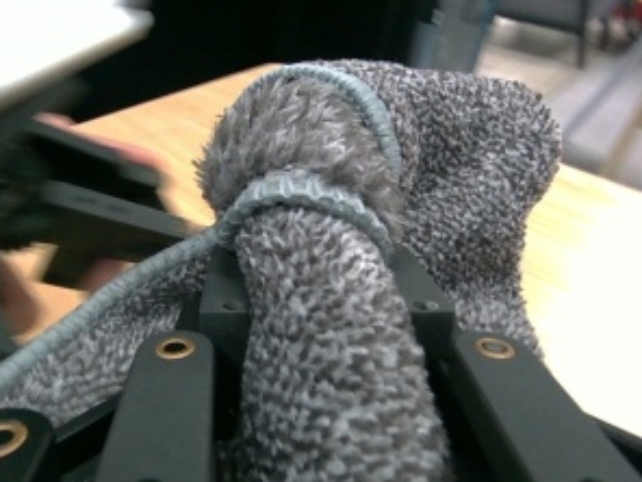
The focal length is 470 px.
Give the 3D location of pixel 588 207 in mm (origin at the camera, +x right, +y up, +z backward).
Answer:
(234, 29, -443)

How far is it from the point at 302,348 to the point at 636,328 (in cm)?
33.8

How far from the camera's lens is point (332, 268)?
7.0 centimetres

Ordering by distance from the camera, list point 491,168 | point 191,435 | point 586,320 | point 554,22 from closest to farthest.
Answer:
point 191,435 → point 491,168 → point 586,320 → point 554,22

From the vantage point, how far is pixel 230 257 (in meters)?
0.086

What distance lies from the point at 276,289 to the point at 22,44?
63 mm

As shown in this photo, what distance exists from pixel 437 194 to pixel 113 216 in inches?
3.79

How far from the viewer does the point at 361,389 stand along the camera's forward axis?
61 mm

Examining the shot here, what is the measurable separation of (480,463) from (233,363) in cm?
3.8

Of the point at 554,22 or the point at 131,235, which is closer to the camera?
the point at 131,235

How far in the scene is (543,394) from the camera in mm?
64

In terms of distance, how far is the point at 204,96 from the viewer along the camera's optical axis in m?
0.559

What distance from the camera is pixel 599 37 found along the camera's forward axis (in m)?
3.376

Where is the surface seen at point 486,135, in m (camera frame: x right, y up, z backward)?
(0.035, 0.023, -0.106)

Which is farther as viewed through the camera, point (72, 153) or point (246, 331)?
point (72, 153)

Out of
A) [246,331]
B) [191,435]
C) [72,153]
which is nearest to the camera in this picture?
[191,435]

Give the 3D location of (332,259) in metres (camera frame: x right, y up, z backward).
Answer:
(0.002, -0.003, -0.071)

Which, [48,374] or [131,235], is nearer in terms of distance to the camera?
[48,374]

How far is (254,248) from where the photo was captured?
0.248 feet

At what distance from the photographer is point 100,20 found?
0.316ft

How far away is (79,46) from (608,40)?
4.029 m

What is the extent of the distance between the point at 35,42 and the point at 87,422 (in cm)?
6.7

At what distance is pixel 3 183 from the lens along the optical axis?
11.3 centimetres
